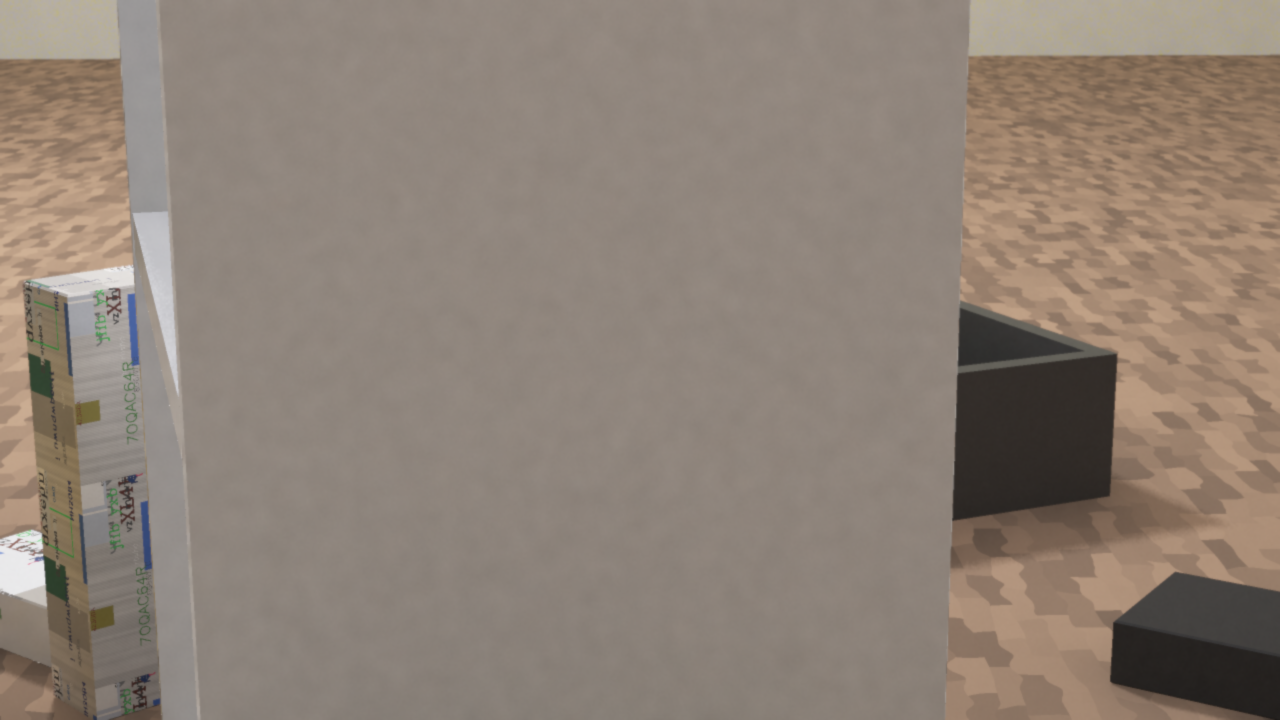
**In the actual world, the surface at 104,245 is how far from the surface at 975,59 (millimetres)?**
1937 mm

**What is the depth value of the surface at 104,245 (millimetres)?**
1737 mm

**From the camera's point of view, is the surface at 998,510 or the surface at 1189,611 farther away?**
the surface at 998,510

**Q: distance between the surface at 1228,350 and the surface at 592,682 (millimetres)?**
981 mm

